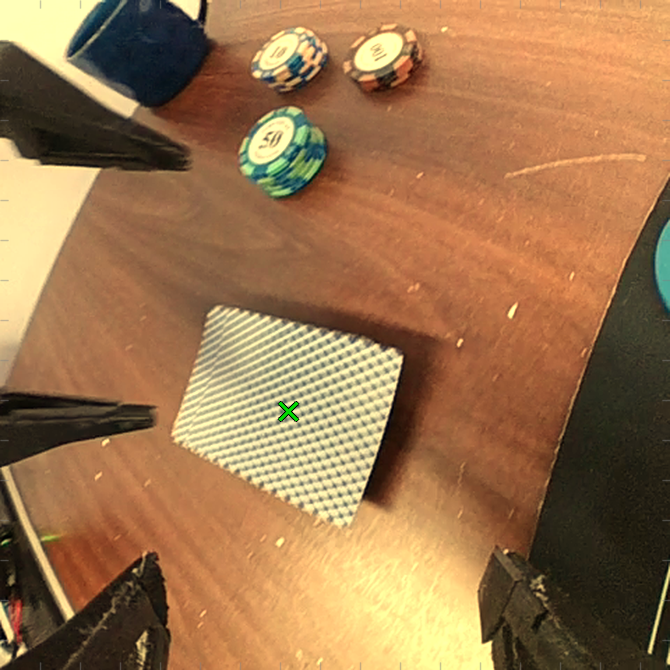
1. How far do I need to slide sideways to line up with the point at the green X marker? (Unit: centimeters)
Left 1.3 centimetres
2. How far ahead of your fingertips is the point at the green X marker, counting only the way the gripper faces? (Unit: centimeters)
8.4 centimetres
